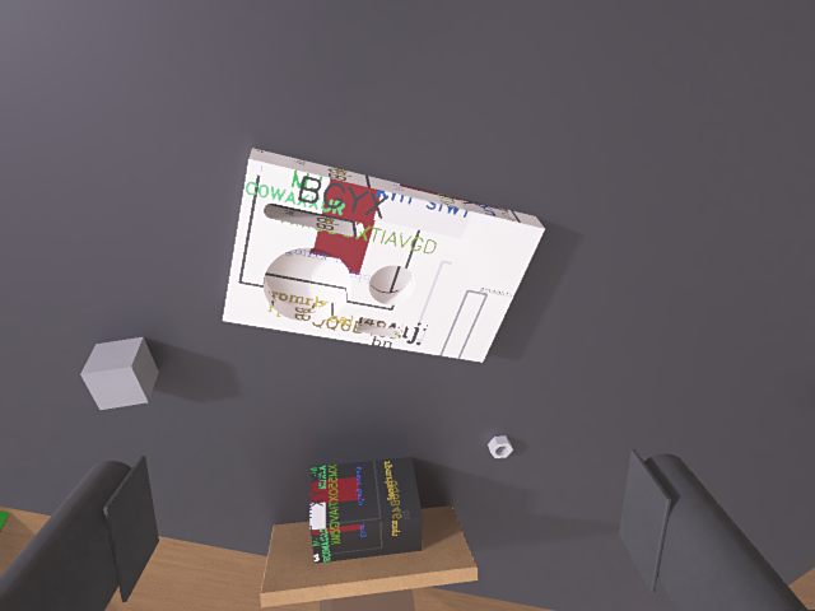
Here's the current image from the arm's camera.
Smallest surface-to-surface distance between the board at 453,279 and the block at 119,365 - 4.6 cm
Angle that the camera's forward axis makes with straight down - 35 deg
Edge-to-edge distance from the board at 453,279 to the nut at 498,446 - 7.6 cm
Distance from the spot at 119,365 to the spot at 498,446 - 22.2 cm
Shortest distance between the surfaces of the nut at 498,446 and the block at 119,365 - 20.2 cm
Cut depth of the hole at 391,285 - 1.2 cm
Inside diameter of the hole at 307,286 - 4.1 cm
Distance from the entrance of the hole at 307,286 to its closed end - 1.2 cm
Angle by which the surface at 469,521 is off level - 0 deg
